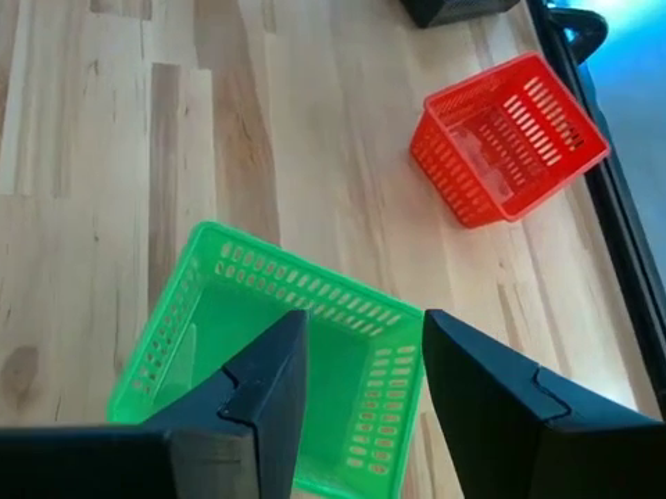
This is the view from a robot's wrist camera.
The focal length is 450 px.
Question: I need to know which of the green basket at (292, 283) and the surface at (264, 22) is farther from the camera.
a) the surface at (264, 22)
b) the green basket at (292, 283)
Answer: a)

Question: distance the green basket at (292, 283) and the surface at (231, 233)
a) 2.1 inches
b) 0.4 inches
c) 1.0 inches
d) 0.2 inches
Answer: a)

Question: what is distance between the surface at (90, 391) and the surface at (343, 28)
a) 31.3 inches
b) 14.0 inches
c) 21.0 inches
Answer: b)

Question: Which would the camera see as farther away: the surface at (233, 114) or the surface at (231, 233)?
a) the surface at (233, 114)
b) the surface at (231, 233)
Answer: a)

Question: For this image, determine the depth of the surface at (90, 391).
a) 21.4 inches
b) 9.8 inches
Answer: b)

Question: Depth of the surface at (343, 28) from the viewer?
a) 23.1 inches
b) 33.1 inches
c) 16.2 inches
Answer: c)

